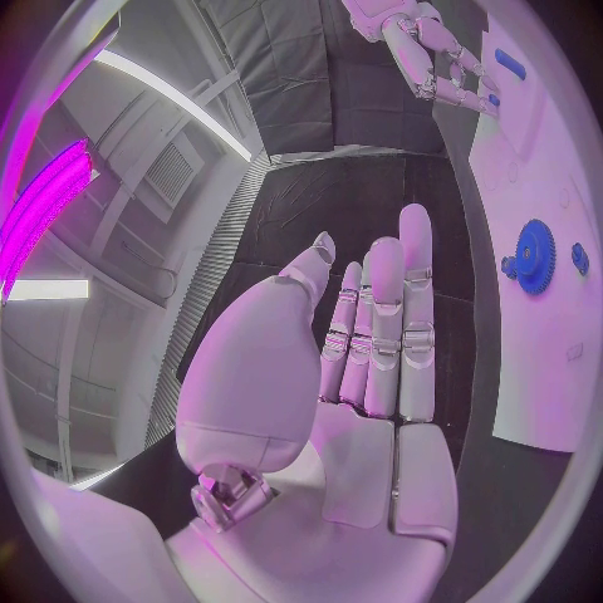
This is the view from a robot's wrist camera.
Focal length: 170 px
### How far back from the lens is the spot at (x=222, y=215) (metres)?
Roughly 1.34 metres.

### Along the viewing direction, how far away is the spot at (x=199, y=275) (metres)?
Roughly 1.15 metres.

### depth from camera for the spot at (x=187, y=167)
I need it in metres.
Roughly 1.37 metres.

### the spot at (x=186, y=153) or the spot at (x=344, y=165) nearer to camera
The spot at (x=344, y=165).

